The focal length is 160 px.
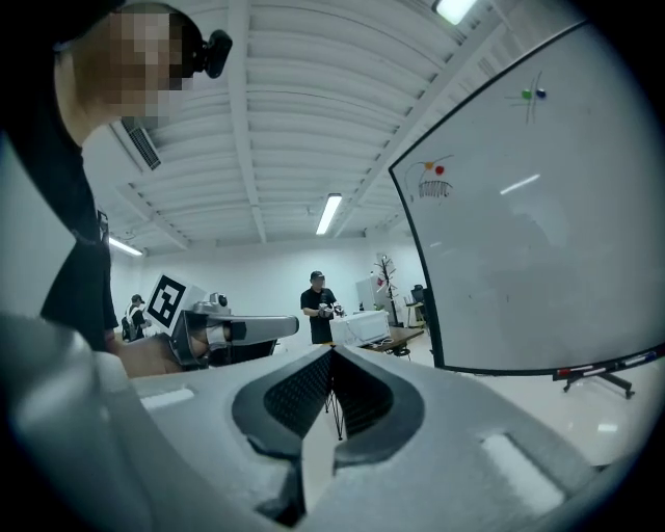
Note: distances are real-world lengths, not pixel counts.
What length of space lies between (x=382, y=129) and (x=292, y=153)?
116.4 centimetres

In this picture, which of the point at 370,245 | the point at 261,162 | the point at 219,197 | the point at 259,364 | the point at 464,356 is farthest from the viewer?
the point at 370,245

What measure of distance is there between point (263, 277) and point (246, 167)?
7.868 feet

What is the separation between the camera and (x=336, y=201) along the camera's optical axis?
223.8 cm

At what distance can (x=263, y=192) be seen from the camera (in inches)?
91.74

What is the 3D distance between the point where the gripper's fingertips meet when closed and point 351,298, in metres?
3.80

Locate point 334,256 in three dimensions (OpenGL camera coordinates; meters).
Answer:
(0.032, 0.229, -3.989)

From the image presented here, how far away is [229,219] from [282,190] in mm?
1382

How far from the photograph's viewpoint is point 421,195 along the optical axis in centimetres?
56.9

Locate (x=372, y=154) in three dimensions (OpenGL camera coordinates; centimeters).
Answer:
(55.3, 154.5, -188.7)

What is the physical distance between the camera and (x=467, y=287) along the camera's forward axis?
1.423ft

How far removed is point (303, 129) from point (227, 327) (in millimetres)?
2062

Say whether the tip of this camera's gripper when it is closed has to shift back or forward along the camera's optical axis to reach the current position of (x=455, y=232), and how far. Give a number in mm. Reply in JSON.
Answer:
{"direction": "forward", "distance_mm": 359}

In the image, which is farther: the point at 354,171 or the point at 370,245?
the point at 370,245

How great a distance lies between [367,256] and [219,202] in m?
3.59

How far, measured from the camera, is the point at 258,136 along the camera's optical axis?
1.40 meters

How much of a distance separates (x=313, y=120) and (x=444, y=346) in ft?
7.08

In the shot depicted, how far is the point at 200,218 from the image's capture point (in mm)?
2498

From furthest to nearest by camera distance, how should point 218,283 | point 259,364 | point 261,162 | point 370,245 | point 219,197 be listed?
point 370,245 → point 218,283 → point 219,197 → point 261,162 → point 259,364

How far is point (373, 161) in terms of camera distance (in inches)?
79.75

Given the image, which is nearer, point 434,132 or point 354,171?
point 434,132

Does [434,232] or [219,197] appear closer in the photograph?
[434,232]

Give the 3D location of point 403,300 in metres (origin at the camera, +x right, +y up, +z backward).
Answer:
(1.784, -0.901, -3.701)

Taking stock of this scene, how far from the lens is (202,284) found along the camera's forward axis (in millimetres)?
3033

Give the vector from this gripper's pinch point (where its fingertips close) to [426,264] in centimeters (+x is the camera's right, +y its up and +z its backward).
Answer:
(37.8, 5.6, -46.1)

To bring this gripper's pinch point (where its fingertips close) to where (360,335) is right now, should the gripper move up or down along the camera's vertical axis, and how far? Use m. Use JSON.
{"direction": "down", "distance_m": 0.538}

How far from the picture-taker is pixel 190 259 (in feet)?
10.08
